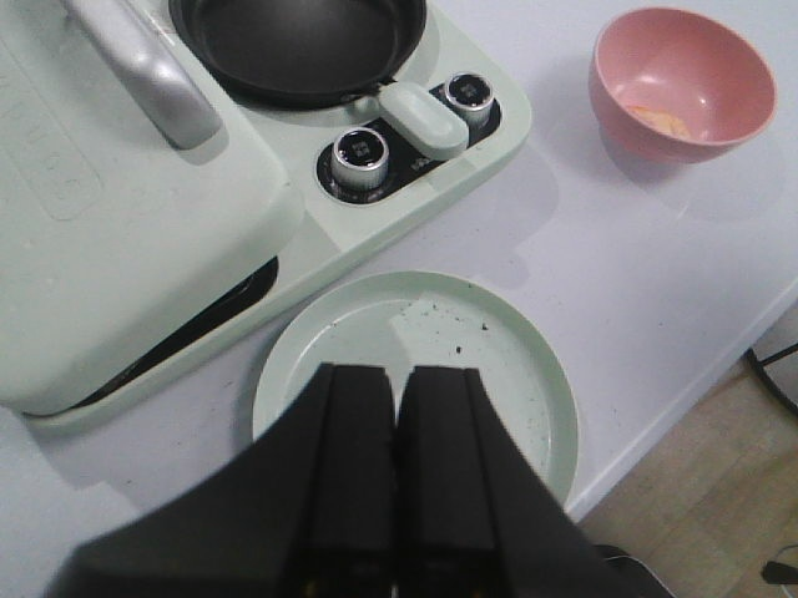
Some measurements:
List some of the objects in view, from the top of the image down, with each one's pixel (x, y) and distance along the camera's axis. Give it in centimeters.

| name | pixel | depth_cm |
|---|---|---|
| black frying pan | [289, 54] | 41.1 |
| pink bowl | [666, 85] | 49.3 |
| toy kitchen stove | [156, 212] | 27.1 |
| light green plate | [399, 322] | 38.7 |

